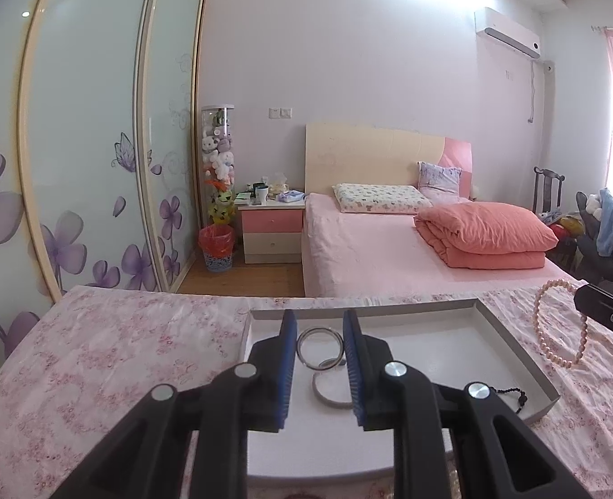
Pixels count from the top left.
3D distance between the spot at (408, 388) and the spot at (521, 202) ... 331.1 cm.
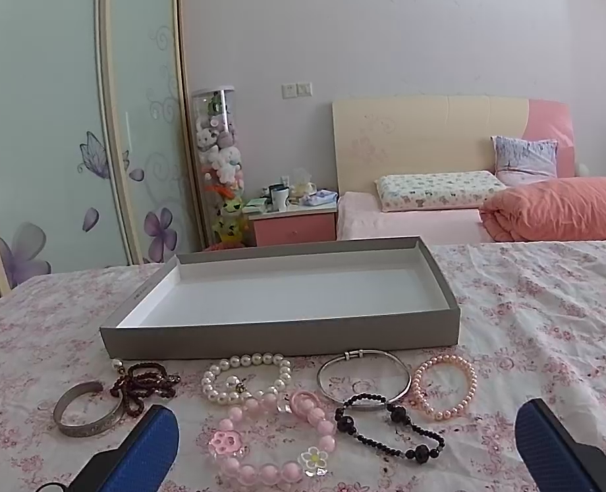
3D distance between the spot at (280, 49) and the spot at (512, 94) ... 142.0 cm.
